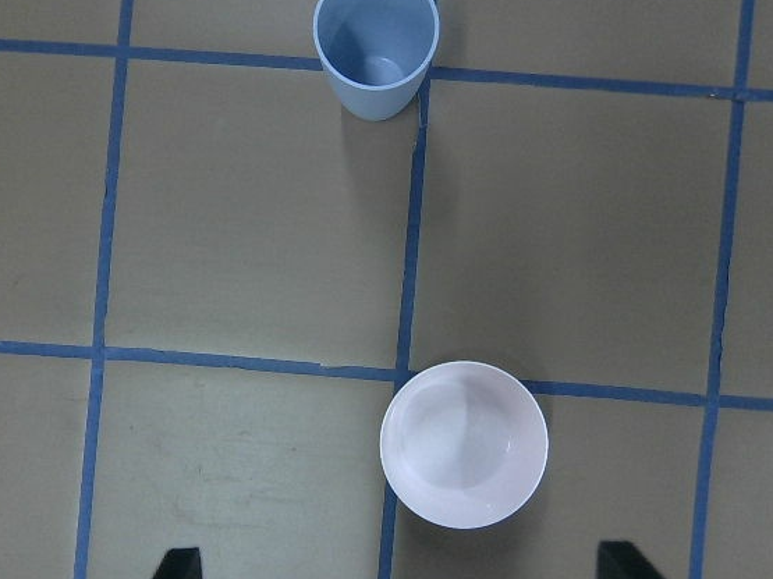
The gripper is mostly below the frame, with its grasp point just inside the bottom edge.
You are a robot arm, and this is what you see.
Is the pale pink bowl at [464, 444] located on the left relative to the gripper in this image? Format: JSON
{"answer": false}
How far in the gripper's pointing direction does the pale pink bowl lie beyond the fingertips? (Unit: metres) Format: JSON
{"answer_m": 0.33}
